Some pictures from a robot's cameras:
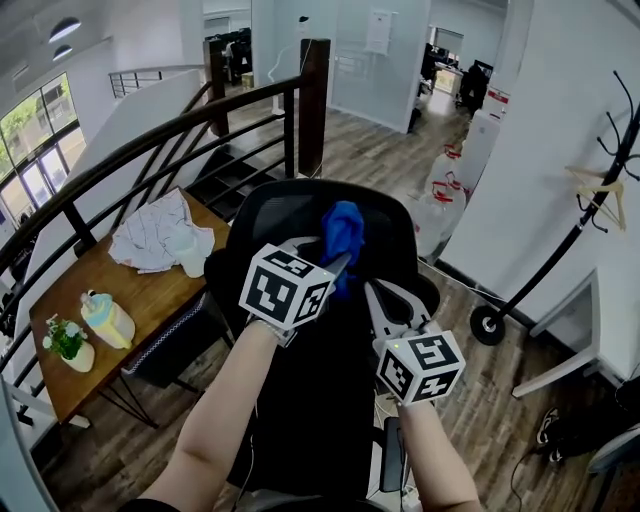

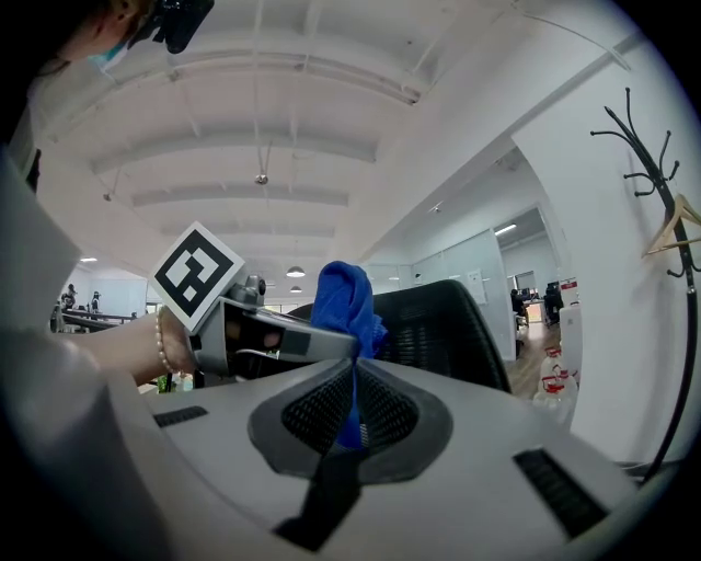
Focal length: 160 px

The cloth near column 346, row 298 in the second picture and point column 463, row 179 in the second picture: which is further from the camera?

point column 463, row 179 in the second picture

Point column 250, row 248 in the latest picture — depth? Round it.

~15ft

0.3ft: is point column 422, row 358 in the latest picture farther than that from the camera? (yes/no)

yes

